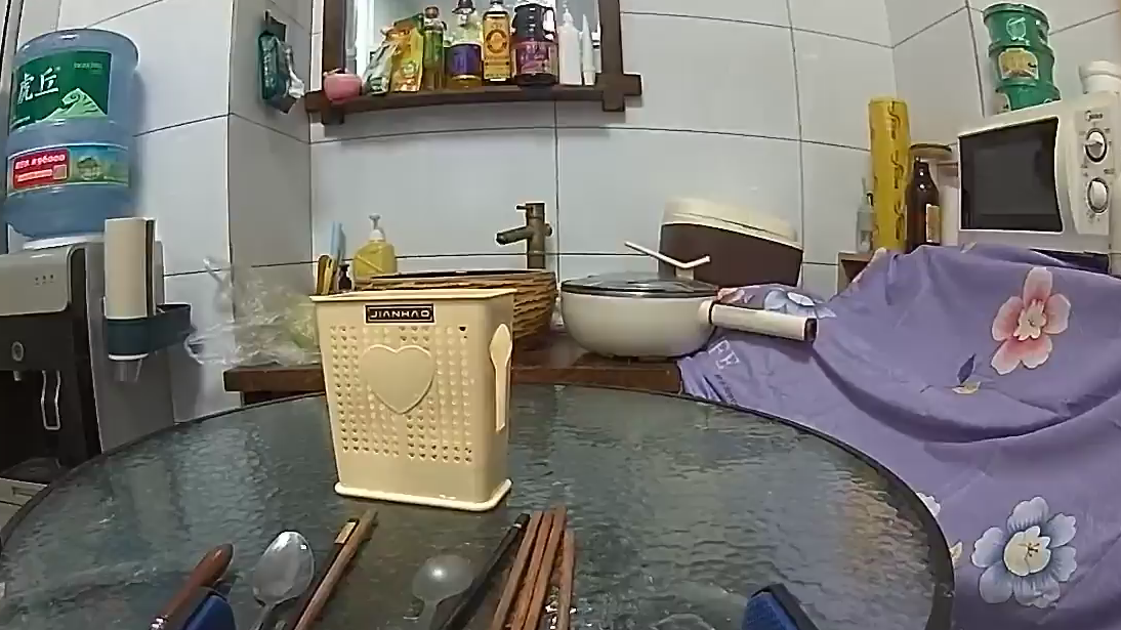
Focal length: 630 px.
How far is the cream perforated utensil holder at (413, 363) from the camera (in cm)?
47.0
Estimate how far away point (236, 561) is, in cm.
38.1
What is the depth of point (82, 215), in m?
0.922
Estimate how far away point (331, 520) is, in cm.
44.9
